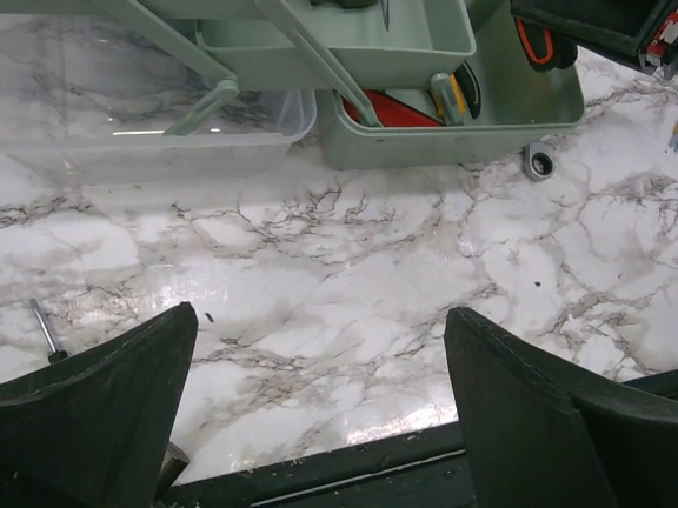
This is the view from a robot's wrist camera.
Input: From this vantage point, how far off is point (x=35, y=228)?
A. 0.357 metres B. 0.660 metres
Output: A
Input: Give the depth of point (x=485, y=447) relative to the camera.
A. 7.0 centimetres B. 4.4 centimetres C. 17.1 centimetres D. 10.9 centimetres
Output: D
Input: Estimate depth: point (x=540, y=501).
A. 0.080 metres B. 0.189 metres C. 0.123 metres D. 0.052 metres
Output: A
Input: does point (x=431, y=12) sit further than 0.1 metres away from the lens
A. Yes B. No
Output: A
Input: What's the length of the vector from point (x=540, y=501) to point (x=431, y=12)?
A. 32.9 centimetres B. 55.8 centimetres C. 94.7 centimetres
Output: A
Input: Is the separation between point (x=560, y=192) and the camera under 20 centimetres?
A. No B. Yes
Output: A
